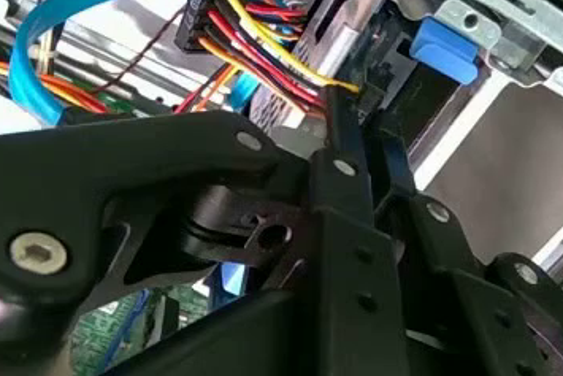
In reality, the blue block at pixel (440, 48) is 0.010 m wide.
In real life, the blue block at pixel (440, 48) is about 0.016 m long.
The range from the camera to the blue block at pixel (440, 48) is 0.148 m.
